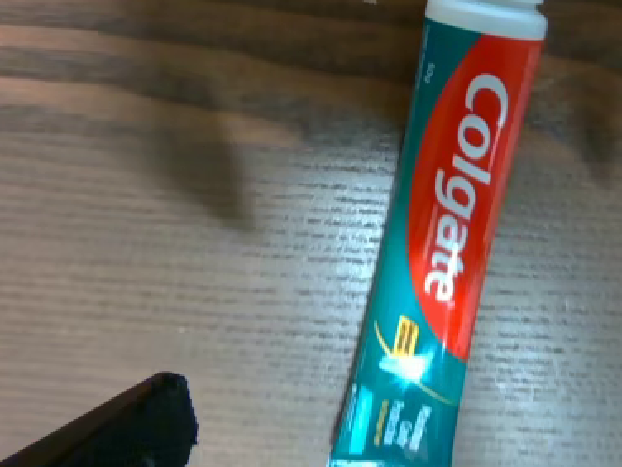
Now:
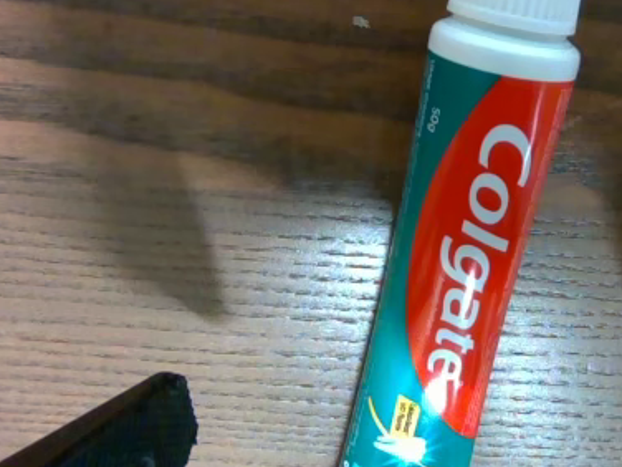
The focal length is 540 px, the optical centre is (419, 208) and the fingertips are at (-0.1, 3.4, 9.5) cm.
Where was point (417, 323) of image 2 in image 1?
[416, 248]
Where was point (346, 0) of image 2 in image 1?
out of view
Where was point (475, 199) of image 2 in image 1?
[463, 137]
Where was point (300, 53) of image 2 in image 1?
[319, 26]
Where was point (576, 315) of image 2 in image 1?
[554, 256]
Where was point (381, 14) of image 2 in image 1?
out of view
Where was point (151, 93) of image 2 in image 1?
[195, 60]
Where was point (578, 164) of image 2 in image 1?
[552, 122]
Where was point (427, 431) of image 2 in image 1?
[425, 350]
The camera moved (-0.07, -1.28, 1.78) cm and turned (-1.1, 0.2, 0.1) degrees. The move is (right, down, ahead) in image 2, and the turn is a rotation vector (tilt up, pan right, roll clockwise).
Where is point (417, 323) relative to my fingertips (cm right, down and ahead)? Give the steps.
In image 1: (416, 248)
Lens distortion: small
Corrected for the turn = (416, 248) rotated by (1.1, -0.2, -0.1) degrees = (414, 238)
Disparity in y = 238 − 323 = -85 px
Pixels from centre = 238 − 208 = 30 px
Depth = (focal length × move down − pixels from centre × move ahead) / disparity = (540 × (-1.28) − 30 × 1.78) / (-85) = (-691.2 − 53.4) / (-85) = -744.6 / (-85) = 8.8 cm
Right of the camera = (x − centre x) × depth / focal length = (417 − 419) × 8.8 / 540 = 0.0 cm
Down from the camera = (y − centre y) × depth / focal length = (323 − 208) × 8.8 / 540 = 1.9 cm
Offset = (right, down, depth) − fingertips = (0.0, 1.9, 8.8) − (-0.1, 3.4, 9.5) = (0.1, -1.5, -0.7) cm
Between the fingers? maybe
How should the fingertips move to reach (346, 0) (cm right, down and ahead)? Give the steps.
In image 1: out of view, so can't triangulate
Depth ≈ 8.5 cm
Right of the camera = (x − centre x) × depth / focal length = (346 − 419) × 8.5 / 540 = -1.1 cm
Down from the camera = (y − centre y) × depth / focal length = (0 − 208) × 8.5 / 540 = -3.3 cm
Offset = (right, down, depth) − fingertips = (-1.1, -3.3, 8.5) − (-0.1, 3.4, 9.5) = (-1.0, -6.7, -1.0) cm
Between the fingers? no
